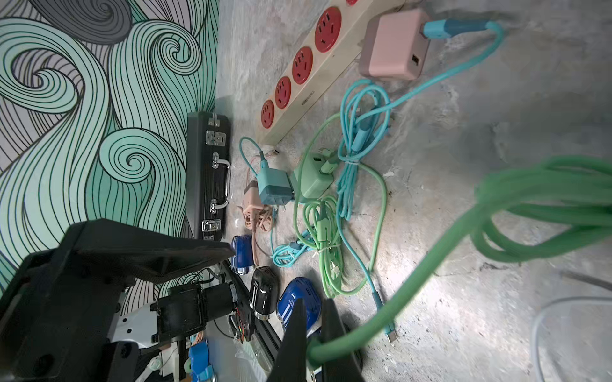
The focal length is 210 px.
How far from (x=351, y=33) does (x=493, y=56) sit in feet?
0.36

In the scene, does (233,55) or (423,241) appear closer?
(423,241)

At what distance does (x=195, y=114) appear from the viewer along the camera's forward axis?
49.2cm

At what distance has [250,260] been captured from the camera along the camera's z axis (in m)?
0.41

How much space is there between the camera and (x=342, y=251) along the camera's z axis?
0.780ft

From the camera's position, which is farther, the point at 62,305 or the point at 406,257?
the point at 406,257

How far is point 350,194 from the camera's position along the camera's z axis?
0.22m

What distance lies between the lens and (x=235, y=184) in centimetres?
49.0

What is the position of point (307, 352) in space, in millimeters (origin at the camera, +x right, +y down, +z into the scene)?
(-1, 50, 71)

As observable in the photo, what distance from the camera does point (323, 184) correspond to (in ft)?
0.79

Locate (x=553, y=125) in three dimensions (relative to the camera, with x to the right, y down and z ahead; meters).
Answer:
(0.135, -0.033, 0.119)

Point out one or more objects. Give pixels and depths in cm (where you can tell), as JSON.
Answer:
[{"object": "green cable", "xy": [413, 288]}, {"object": "black case", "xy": [208, 172], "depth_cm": 49.4}]

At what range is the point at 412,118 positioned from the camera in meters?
0.18

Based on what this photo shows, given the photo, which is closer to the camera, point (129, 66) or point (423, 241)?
point (423, 241)

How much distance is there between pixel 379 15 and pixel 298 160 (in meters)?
0.17

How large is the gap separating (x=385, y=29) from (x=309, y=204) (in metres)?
0.17

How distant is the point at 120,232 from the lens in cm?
12.5

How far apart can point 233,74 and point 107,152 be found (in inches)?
14.76
